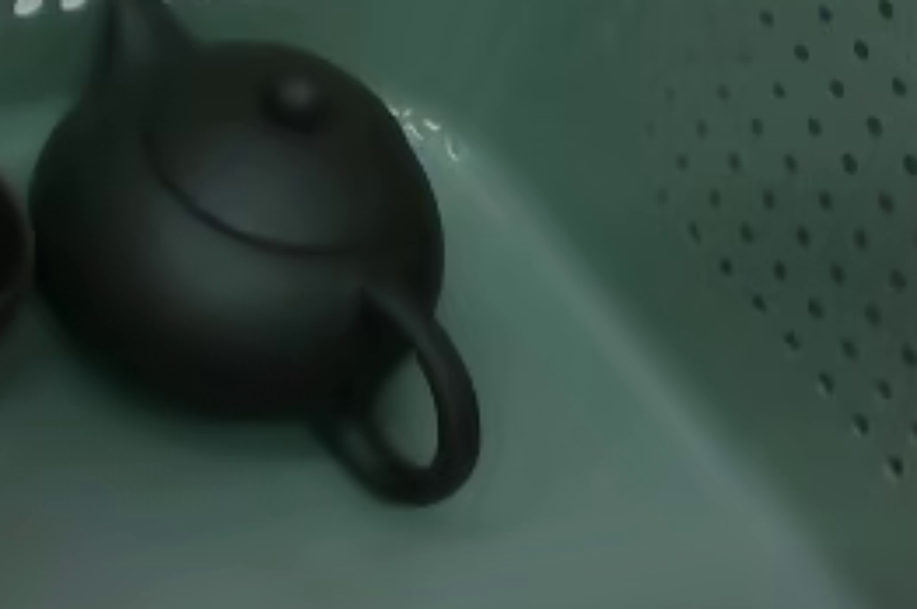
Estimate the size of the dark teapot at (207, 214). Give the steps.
True size: about 8.1 cm
Endpoints: (48, 145), (433, 312)
Apparent size = sqrt((433 - 48)^2 + (312 - 145)^2) = 420 px
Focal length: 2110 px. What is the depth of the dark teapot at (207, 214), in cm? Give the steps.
Distance = focal length * true size / apparent size = 2110 * 8.1 / 420 = 40.7 cm
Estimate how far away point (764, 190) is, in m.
0.418
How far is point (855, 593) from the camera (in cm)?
41.2
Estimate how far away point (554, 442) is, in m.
0.428
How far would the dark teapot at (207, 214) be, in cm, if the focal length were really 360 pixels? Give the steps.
Distance = focal length * true size / apparent size = 360 * 8.1 / 420 = 6.9 cm
